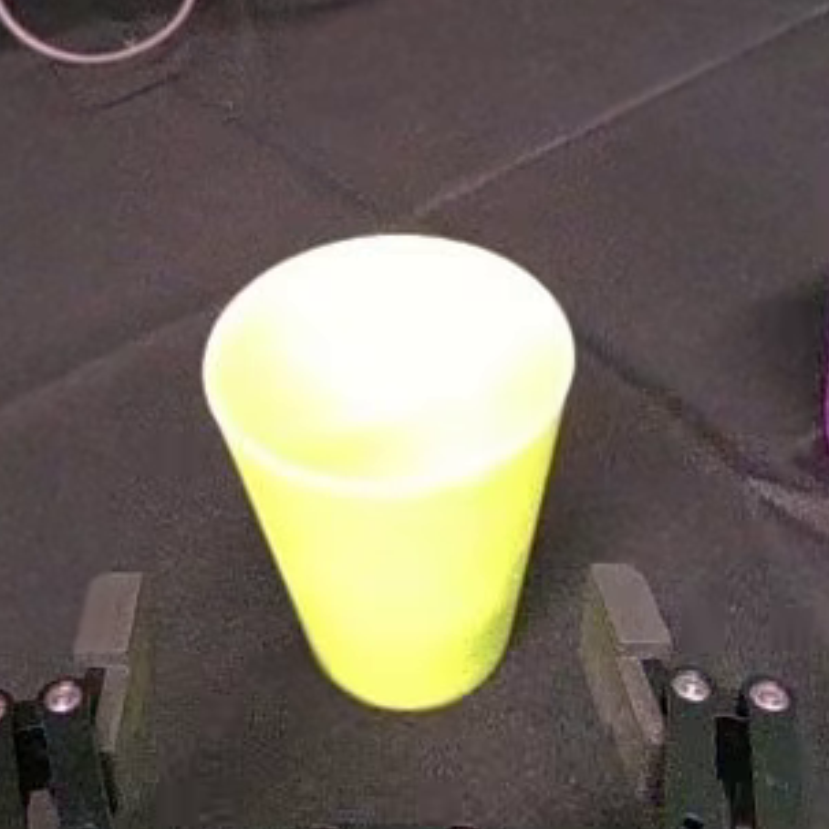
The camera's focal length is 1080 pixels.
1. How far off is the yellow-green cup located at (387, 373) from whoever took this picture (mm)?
219 mm
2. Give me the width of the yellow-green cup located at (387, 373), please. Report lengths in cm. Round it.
6 cm
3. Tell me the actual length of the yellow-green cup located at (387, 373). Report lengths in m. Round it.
0.09 m
